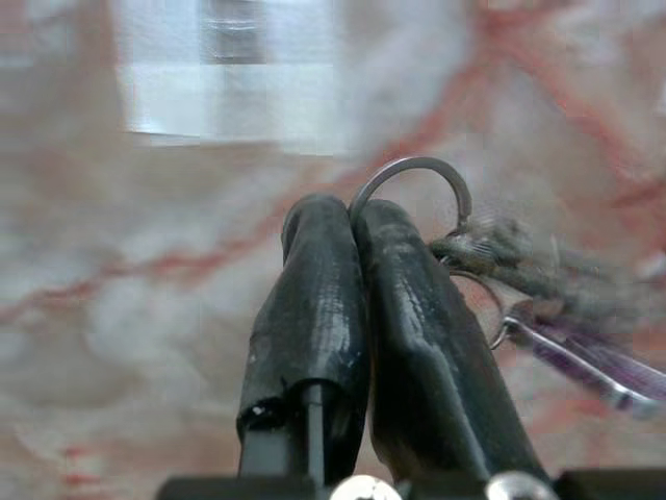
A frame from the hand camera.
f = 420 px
Prompt: Say how far point (47, 301) is from the small metal hook at pixel (231, 30). Measure in cm. Tell me briefly.
Response: About 15.3 cm.

Prompt: From point (200, 34), how far is point (31, 202), in cm? Tell me briefly.
Response: ~10.4 cm

Prompt: Is it more than 20 cm from the camera to point (128, 469)?
Response: yes

Prompt: Depth of point (47, 301) minus depth of point (200, 34), in cm? Tell me briefly.
Response: Around 2.9 cm deeper.

Prompt: Estimate the distance from the camera to the small metal hook at pixel (231, 30). Measure in cm. Tell me briefly.
Response: Depth: 17.3 cm.

Prompt: Does point (273, 113) sit beyond the 9.3 cm mark from the camera?
Response: yes

